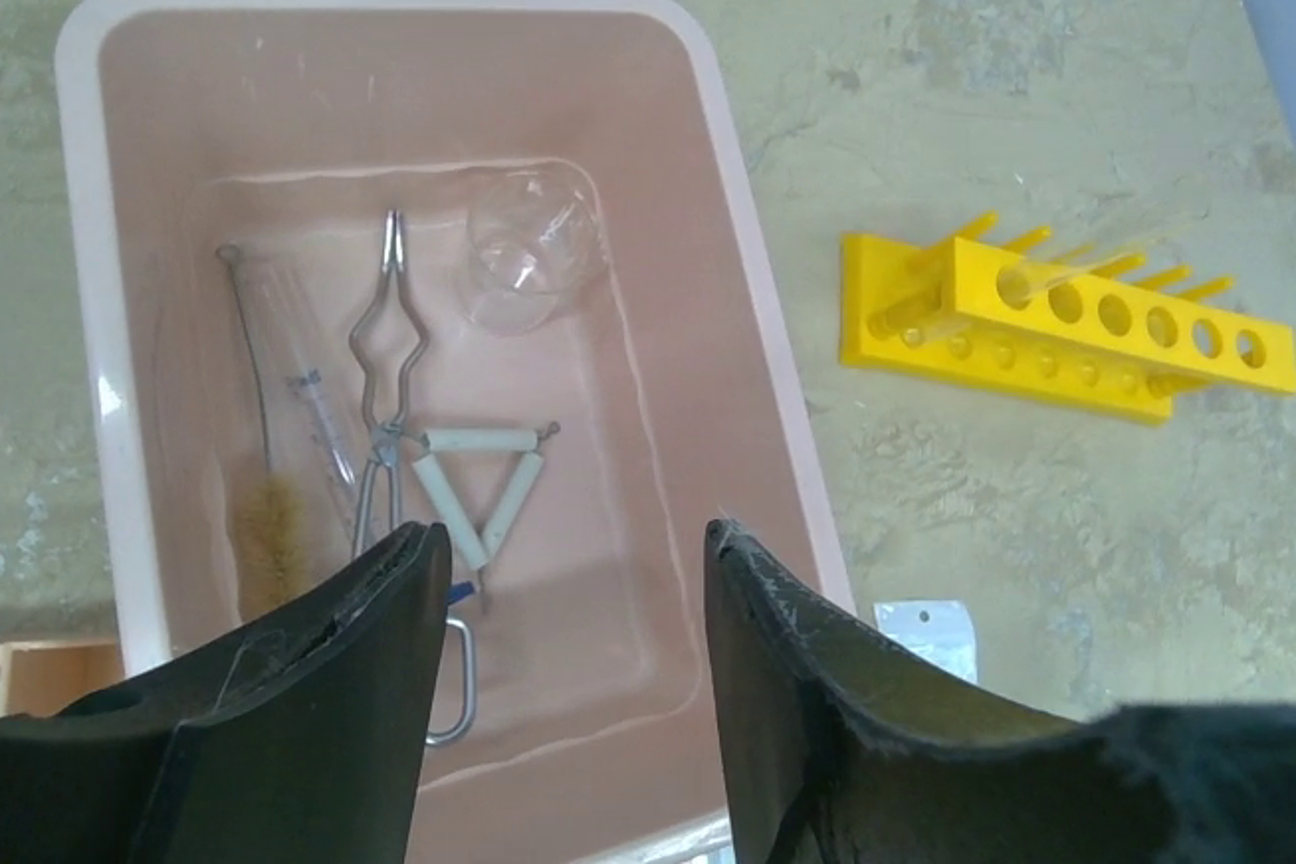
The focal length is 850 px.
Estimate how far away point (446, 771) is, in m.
0.346
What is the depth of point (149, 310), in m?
0.245
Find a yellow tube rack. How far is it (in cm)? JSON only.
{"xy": [1092, 343], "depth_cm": 41.6}
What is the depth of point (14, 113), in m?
0.369
